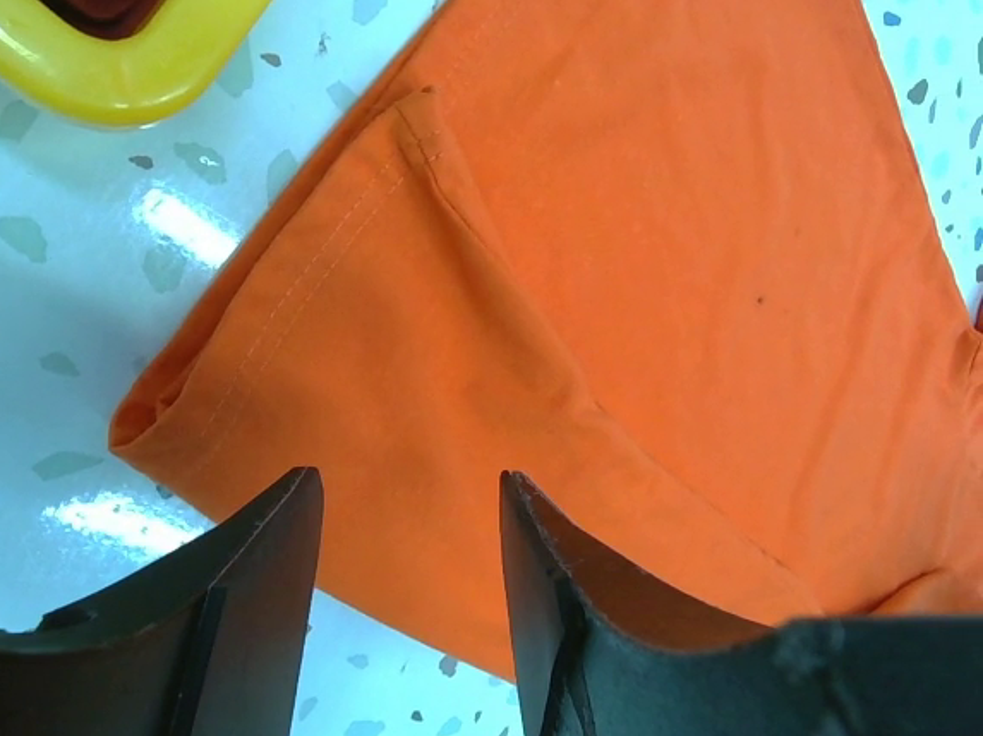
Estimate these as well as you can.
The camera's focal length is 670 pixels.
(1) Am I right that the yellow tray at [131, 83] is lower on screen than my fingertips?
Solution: No.
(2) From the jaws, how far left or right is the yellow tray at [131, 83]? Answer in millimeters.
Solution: Best guess: 39 mm left.
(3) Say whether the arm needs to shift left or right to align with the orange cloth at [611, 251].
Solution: Right for the orange cloth at [611, 251].
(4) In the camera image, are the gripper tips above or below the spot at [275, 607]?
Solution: In the camera image, the gripper tips are above the spot at [275, 607].
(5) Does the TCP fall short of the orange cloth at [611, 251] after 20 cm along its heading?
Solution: no
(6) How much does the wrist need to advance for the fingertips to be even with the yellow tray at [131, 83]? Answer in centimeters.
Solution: Approx. 1.9 cm.
